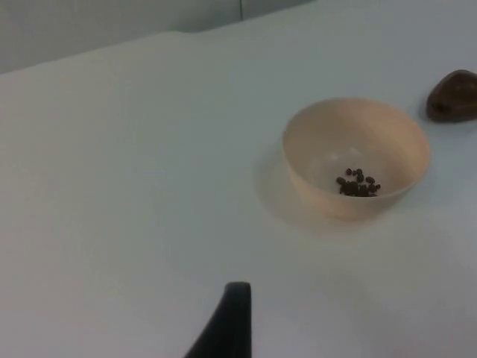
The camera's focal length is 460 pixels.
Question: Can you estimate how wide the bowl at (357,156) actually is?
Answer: About 141 mm

